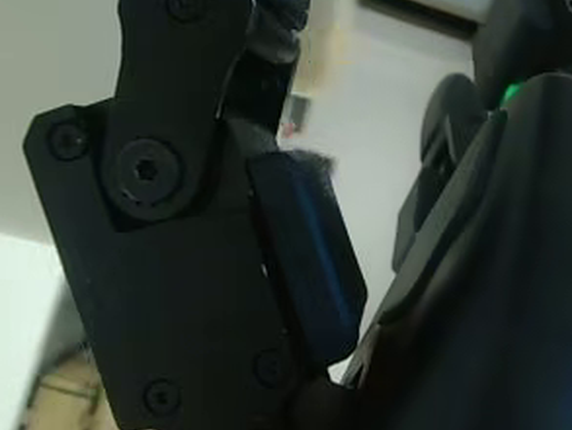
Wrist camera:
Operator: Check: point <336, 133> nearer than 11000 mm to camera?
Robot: yep
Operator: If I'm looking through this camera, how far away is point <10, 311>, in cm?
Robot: 50.2
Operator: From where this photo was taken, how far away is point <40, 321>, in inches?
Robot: 22.8
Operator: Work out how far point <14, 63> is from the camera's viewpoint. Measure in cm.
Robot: 14.0
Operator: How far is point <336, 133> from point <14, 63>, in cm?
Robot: 463.2
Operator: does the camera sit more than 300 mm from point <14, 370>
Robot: yep
